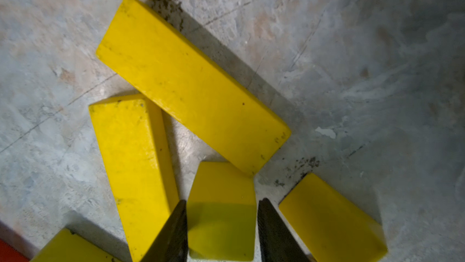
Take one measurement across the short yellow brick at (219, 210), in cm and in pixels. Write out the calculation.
True span: about 3.0 cm
Edges: (186, 209), (256, 212)
Apparent span = sqrt((256 - 186)^2 + (212 - 209)^2) = 70 px
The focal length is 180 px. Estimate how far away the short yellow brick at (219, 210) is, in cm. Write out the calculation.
Depth = focal length * true span / apparent span = 180 * 3.0 / 70 = 7.7 cm
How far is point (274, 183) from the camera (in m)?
0.11
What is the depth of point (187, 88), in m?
0.08
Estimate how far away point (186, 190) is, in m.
0.11
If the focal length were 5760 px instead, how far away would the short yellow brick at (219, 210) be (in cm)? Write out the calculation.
Depth = focal length * true span / apparent span = 5760 * 3.0 / 70 = 246.9 cm
